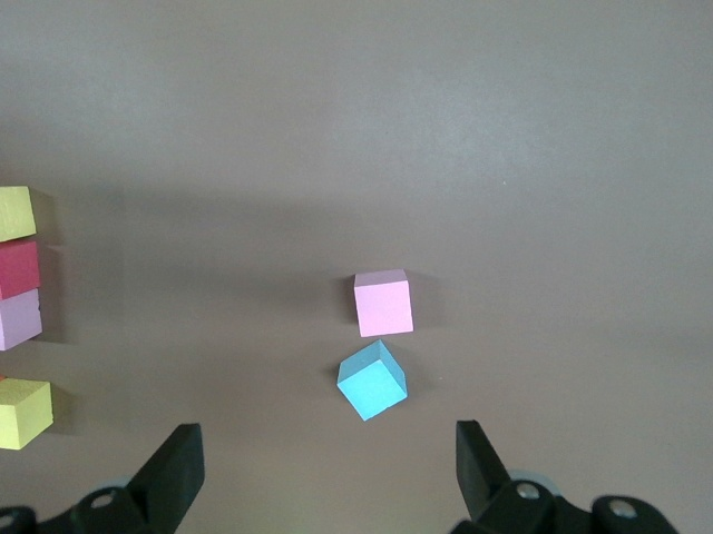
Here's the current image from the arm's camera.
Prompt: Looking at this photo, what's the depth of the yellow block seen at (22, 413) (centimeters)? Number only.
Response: 54.1

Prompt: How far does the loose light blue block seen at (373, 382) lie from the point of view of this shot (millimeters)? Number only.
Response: 503

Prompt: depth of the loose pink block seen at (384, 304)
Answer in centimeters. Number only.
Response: 47.5

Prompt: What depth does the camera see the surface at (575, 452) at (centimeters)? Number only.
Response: 58.1

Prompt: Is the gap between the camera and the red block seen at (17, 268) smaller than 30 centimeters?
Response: no

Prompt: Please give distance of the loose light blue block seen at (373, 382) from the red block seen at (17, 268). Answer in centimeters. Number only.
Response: 44.5

